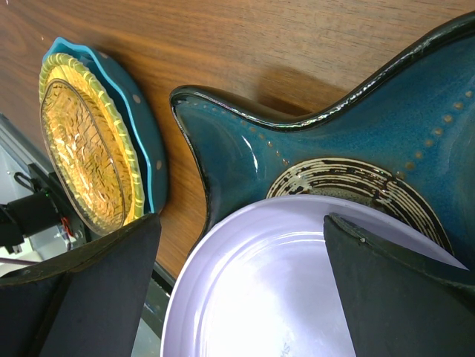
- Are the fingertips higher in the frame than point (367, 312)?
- Yes.
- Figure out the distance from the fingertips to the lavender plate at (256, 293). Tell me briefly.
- The gap between the jaw tips and the lavender plate at (256, 293) is about 0.065 meters.
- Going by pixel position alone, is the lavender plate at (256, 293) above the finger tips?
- No.
